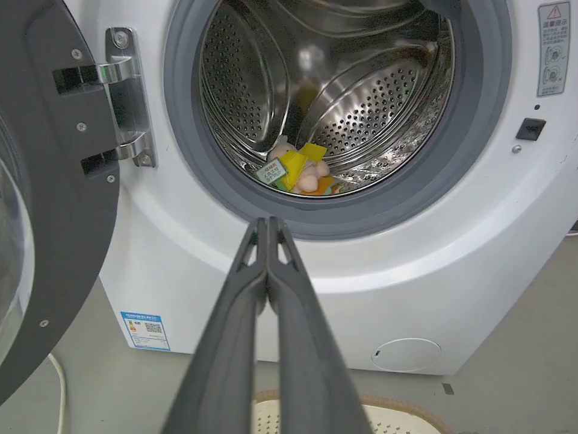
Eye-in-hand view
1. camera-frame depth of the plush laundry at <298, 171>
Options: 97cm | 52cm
52cm
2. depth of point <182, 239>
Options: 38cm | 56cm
38cm
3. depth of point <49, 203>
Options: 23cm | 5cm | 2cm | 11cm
23cm
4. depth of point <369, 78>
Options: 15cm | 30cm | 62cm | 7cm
62cm
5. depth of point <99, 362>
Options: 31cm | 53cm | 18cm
53cm
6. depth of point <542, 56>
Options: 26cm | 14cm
26cm
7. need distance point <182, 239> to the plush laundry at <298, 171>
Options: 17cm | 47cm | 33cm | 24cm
24cm
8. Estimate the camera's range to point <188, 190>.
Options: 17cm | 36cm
36cm
